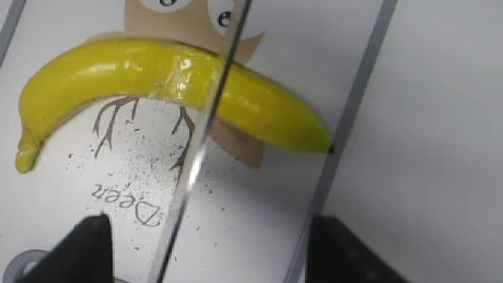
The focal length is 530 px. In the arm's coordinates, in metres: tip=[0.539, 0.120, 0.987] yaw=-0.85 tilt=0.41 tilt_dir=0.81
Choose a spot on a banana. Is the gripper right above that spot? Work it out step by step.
Banana: at (165, 70)
Spot straight below the gripper: (217, 185)
Offset right in the image ≈ -0.028 m
Offset up in the image ≈ 0.066 m
Image right, in the arm's axes = (cos(yaw), sin(yaw)) = (cos(-0.85), sin(-0.85)) = (0.660, -0.751)
Image up, in the arm's axes = (-sin(yaw), cos(yaw)) = (0.751, 0.660)
Move = offset right * image right + offset up * image up = -0.028 * (0.660, -0.751) + 0.066 * (0.751, 0.660) = (0.031, 0.065) m
Target = tip + move = (0.539, 0.120) + (0.031, 0.065) = (0.570, 0.185) m
Length of the move = sqrt(0.031^2 + 0.065^2) = 0.072 m
Lined up (within 0.02 m)? 0.072 >= 0.02, so no
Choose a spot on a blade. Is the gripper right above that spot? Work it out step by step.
Blade: at (197, 149)
Spot straight below the gripper: (217, 185)
Offset right in the image ≈ -0.013 m
Offset up in the image ≈ 0.022 m
Image right, in the arm's axes = (cos(yaw), sin(yaw)) = (cos(-0.85), sin(-0.85)) = (0.660, -0.751)
Image up, in the arm's axes = (-sin(yaw), cos(yaw)) = (0.751, 0.660)
Move = offset right * image right + offset up * image up = -0.013 * (0.660, -0.751) + 0.022 * (0.751, 0.660) = (0.008, 0.024) m
Target = tip + move = (0.539, 0.120) + (0.008, 0.024) = (0.547, 0.144) m
Length of the move = sqrt(0.008^2 + 0.024^2) = 0.025 m
Lined up (within 0.02 m)? 0.025 >= 0.02, so no
